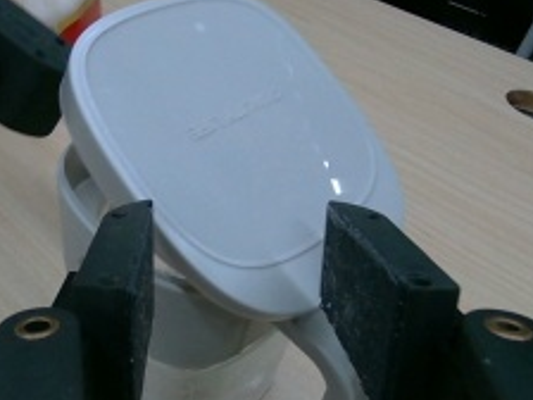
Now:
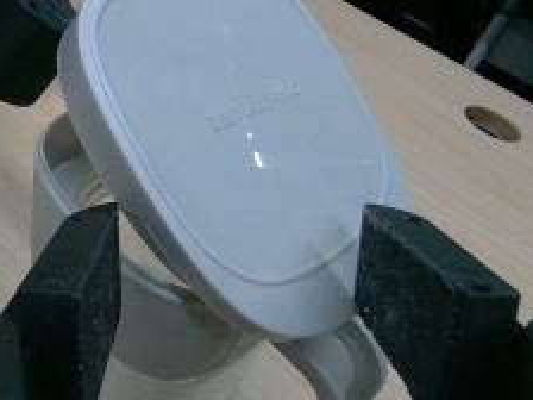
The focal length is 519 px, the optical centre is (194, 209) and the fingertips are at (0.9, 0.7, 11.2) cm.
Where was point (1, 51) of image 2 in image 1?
[16, 93]
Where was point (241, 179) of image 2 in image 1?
[222, 180]
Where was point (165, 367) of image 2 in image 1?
[184, 357]
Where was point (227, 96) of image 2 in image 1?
[207, 108]
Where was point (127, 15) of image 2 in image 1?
[114, 50]
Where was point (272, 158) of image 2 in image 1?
[251, 160]
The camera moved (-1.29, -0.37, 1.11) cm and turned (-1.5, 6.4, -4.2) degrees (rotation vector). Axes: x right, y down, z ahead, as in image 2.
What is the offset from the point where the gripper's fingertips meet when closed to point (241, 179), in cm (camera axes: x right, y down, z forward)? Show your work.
Same point in image 1: (222, 180)
Lens distortion: small
Corrected for the turn = (222, 180) rotated by (1.5, -6.4, 4.2) degrees = (167, 166)
Parallax in x = 167 - 241 = -74 px
Pixels from centre = 167 - 194 = -27 px
Depth = (focal length × move right - pixels from centre × move ahead) / parallax = (519 × (-1.29) - (-27) × 1.11) / (-74) = (-669.51 - (-29.97)) / (-74) = -639.54 / (-74) = 8.6 cm
Right of the camera = (x - centre x) × depth / focal length = (241 - 194) × 8.6 / 519 = 0.8 cm
Down from the camera = (y - centre y) × depth / focal length = (179 - 209) × 8.6 / 519 = -0.5 cm
Offset = (right, down, depth) - fingertips = (0.8, -0.5, 8.6) - (0.9, 0.7, 11.2) = (-0.1, -1.2, -2.6) cm
Between the fingers? no
